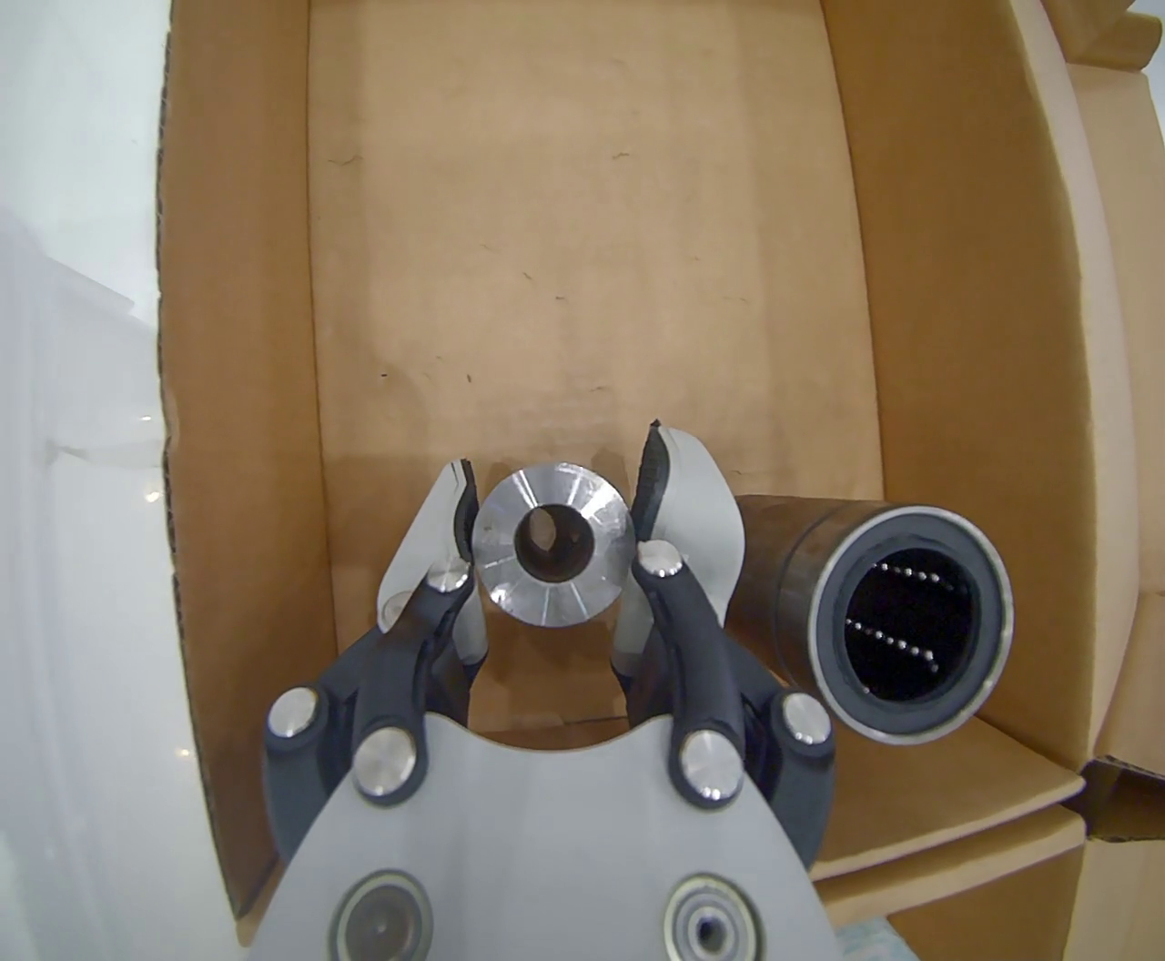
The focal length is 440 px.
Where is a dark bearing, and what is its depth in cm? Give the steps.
Location: (910, 620)
Edges: (862, 732), (880, 501)
Apparent size = sqrt((880 - 862)^2 + (732 - 501)^2) = 232 px
Physical size ≈ 4.9 cm
Depth = focal length * physical size / apparent size = 440 * 4.9 / 232 = 9.3 cm
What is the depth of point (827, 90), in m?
0.161
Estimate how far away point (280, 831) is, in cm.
5.7
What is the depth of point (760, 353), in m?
0.158
